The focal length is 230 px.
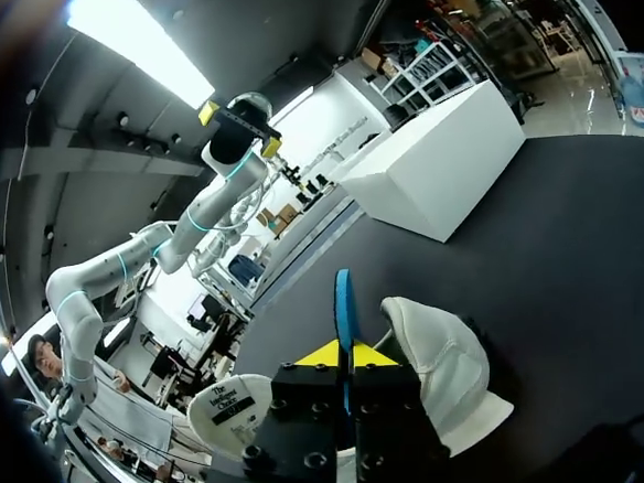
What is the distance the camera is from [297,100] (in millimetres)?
4187

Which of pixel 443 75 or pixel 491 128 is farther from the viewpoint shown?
pixel 443 75

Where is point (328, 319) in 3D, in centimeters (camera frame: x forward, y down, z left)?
(42.9, 14.9, -1.0)

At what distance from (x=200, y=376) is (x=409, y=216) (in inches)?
184.84

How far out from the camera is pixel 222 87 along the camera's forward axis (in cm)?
311.1

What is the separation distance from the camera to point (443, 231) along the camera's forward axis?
0.305 meters

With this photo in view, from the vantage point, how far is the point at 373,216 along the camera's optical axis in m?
0.627

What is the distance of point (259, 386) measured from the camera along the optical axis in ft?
0.444

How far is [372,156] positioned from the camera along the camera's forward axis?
21.38 inches

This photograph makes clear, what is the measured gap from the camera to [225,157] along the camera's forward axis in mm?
360

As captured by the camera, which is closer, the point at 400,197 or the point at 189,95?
the point at 400,197

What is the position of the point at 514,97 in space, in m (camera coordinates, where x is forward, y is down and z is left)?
(1.719, -1.912, -2.325)

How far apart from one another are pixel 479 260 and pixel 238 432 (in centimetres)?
29.9

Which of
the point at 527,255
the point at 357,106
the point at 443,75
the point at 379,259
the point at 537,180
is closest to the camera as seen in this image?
the point at 527,255

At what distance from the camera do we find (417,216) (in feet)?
1.062

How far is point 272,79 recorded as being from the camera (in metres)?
4.032

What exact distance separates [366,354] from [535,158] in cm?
40.7

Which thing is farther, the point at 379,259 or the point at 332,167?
the point at 332,167

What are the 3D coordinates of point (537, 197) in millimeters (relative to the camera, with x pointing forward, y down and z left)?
(200, -64, -276)

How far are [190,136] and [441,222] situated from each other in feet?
15.326

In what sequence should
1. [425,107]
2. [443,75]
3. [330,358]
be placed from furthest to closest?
[425,107] > [443,75] > [330,358]

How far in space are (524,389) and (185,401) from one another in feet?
17.463

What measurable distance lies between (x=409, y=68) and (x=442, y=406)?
407.8cm
